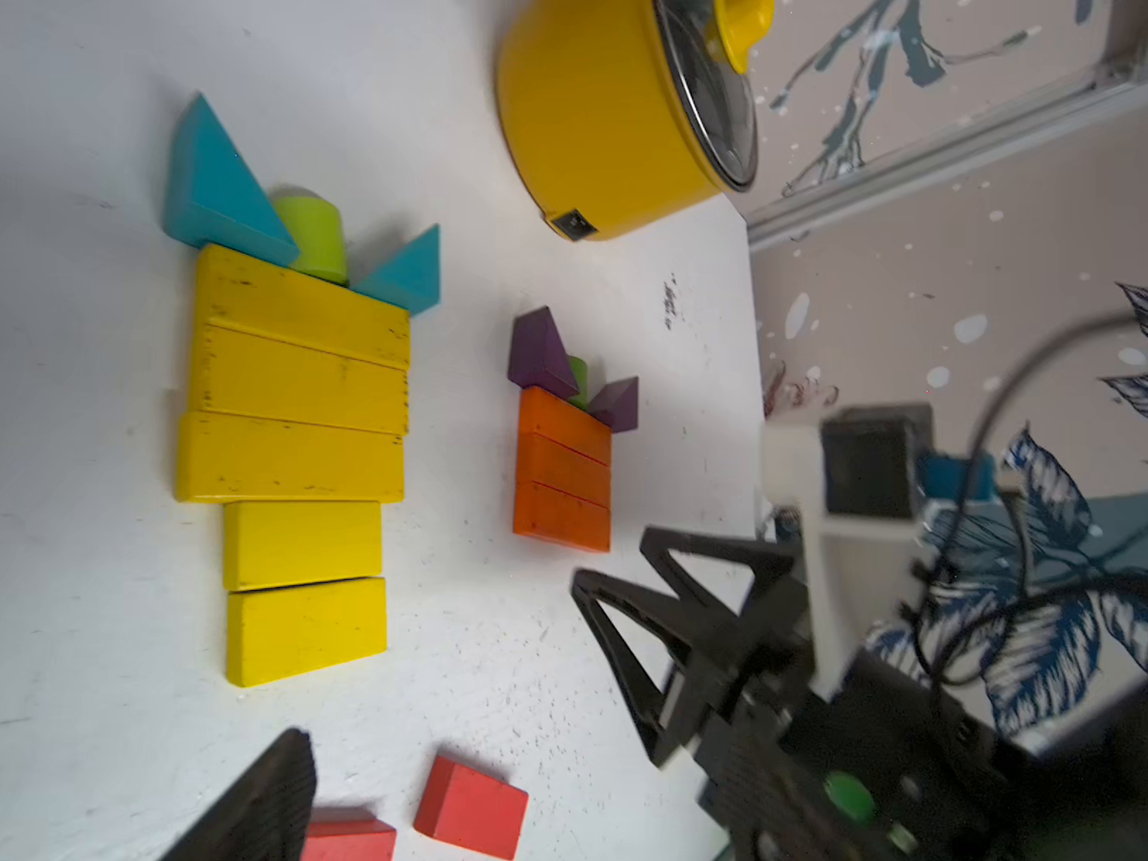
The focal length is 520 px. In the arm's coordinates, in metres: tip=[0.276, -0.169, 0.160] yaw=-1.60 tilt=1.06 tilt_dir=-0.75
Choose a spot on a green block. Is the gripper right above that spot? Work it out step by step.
Green block: at (579, 401)
Spot straight below the gripper: (207, 674)
Error right in the picture ≈ 0.211 m
Error up in the picture ≈ 0.147 m
Picture right, in the arm's axes = (cos(yaw), sin(yaw)) = (cos(-1.60), sin(-1.60)) = (-0.029, -1.000)
Picture up, in the arm's axes = (-sin(yaw), cos(yaw)) = (1.000, -0.029)
Move = error right × picture right + error up × picture up = 0.211 × (-0.029, -1.000) + 0.147 × (1.000, -0.029) = (0.141, -0.215) m
Goal = tip + move = (0.276, -0.169) + (0.141, -0.215) = (0.417, -0.384) m
Length of the move = √(0.141² + (-0.215)²) = 0.257 m
Lined up (within 0.02 m)? 0.257 ≥ 0.02, so no
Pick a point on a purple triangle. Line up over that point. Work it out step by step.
Purple triangle: at (538, 356)
Spot straight below the gripper: (207, 674)
Error right in the picture ≈ 0.153 m
Error up in the picture ≈ 0.158 m
Picture right, in the arm's axes = (cos(yaw), sin(yaw)) = (cos(-1.60), sin(-1.60)) = (-0.029, -1.000)
Picture up, in the arm's axes = (-sin(yaw), cos(yaw)) = (1.000, -0.029)
Move = error right × picture right + error up × picture up = 0.153 × (-0.029, -1.000) + 0.158 × (1.000, -0.029) = (0.154, -0.158) m
Goal = tip + move = (0.276, -0.169) + (0.154, -0.158) = (0.430, -0.327) m
Length of the move = √(0.154² + (-0.158)²) = 0.221 m
Already lined up (within 0.02 m)? 0.221 ≥ 0.02, so no
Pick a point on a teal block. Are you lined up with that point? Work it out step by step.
Teal block: at (218, 207)
Spot straight below the gripper: (207, 674)
Error right in the picture ≈ -0.027 m (measured parallel to the ground, though from here the point appears right of the landing spot)
Error up in the picture ≈ 0.148 m
Picture right, in the arm's axes = (cos(yaw), sin(yaw)) = (cos(-1.60), sin(-1.60)) = (-0.029, -1.000)
Picture up, in the arm's axes = (-sin(yaw), cos(yaw)) = (1.000, -0.029)
Move = error right × picture right + error up × picture up = -0.027 × (-0.029, -1.000) + 0.148 × (1.000, -0.029) = (0.149, 0.023) m
Goal = tip + move = (0.276, -0.169) + (0.149, 0.023) = (0.425, -0.146) m
Length of the move = √(0.149² + 0.023²) = 0.151 m
Lined up (within 0.02 m)? 0.151 ≥ 0.02, so no
